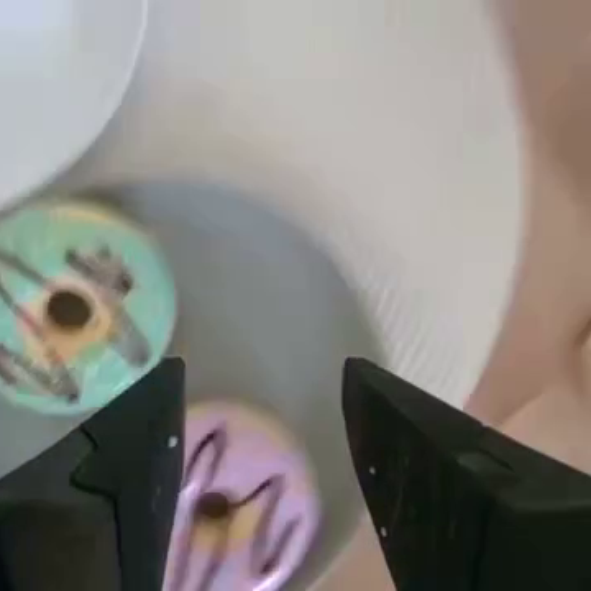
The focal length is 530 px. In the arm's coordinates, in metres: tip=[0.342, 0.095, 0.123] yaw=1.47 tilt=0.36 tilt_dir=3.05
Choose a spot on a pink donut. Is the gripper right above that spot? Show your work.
Pink donut: pixel (235, 493)
Where the gripper would land: (249, 334)
Offset right in the image: about -0.006 m
Offset up in the image: about -0.061 m
Image right, in the arm's axes = (cos(yaw), sin(yaw)) = (cos(1.47), sin(1.47)) = (0.101, 0.995)
Image up, in the arm's axes = (-sin(yaw), cos(yaw)) = (-0.995, 0.101)
Move = offset right * image right + offset up * image up = -0.006 * (0.101, 0.995) + (-0.061) * (-0.995, 0.101) = (0.060, -0.012) m
Goal = tip + move = (0.342, 0.095) + (0.060, -0.012) = (0.402, 0.083) m
Distance to move = sqrt(0.060^2 + (-0.012)^2) = 0.061 m
Lined up (within 0.02 m)? 0.061 >= 0.02, so no
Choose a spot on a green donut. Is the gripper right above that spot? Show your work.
Green donut: pixel (63, 311)
Where the gripper would land: (249, 334)
Offset right in the image: about -0.071 m
Offset up in the image: about 0.012 m
Image right, in the arm's axes = (cos(yaw), sin(yaw)) = (cos(1.47), sin(1.47)) = (0.101, 0.995)
Image up, in the arm's axes = (-sin(yaw), cos(yaw)) = (-0.995, 0.101)
Move = offset right * image right + offset up * image up = -0.071 * (0.101, 0.995) + 0.012 * (-0.995, 0.101) = (-0.019, -0.069) m
Goal = tip + move = (0.342, 0.095) + (-0.019, -0.069) = (0.323, 0.026) m
Distance to move = sqrt((-0.019)^2 + (-0.069)^2) = 0.072 m
Lined up (within 0.02 m)? 0.072 >= 0.02, so no
